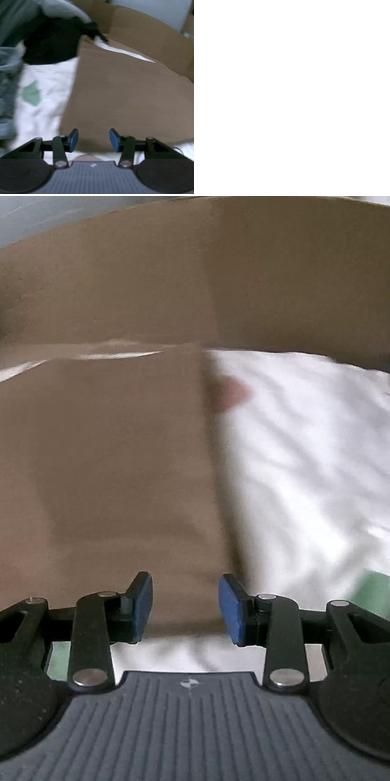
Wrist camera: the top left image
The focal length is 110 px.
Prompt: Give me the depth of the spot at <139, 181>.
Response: about 3.7 centimetres

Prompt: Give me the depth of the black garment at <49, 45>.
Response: about 28.4 centimetres

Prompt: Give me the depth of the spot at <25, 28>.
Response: about 26.4 centimetres

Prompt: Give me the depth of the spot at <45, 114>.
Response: about 18.3 centimetres

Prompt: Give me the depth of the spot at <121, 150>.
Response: about 8.7 centimetres

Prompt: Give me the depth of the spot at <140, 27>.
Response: about 49.0 centimetres

